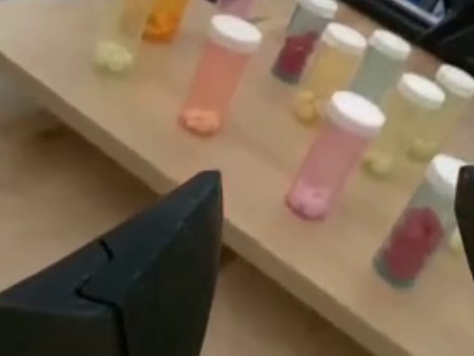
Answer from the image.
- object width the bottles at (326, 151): 23 mm
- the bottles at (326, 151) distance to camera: 252 mm
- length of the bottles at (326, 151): 67 mm
